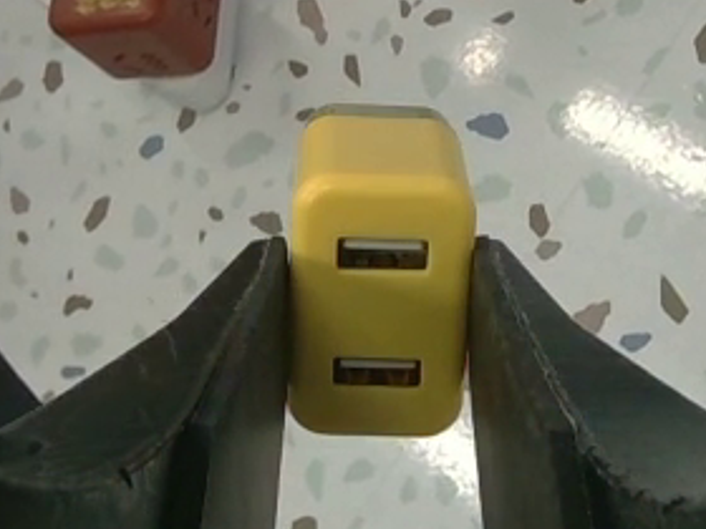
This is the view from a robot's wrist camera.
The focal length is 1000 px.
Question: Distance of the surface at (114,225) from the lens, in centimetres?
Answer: 51.1cm

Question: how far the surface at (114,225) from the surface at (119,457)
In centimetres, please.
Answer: 45.0cm

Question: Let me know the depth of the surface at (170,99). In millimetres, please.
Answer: 506mm

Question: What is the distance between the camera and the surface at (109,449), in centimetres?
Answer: 7.7cm

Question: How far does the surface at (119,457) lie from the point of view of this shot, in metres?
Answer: 0.074m

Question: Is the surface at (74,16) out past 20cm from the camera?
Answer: Yep

